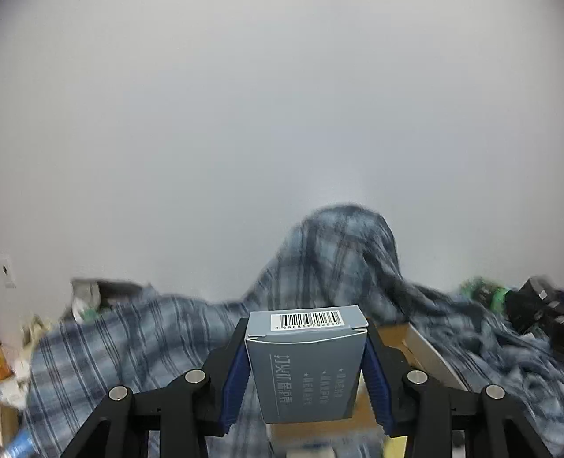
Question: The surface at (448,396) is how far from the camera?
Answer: 5.6 cm

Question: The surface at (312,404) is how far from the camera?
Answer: 10.7 cm

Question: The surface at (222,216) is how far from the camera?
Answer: 52.0 cm

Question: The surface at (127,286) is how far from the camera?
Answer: 47.3 cm

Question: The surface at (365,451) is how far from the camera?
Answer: 21.4 cm

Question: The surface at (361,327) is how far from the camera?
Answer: 9.7 cm

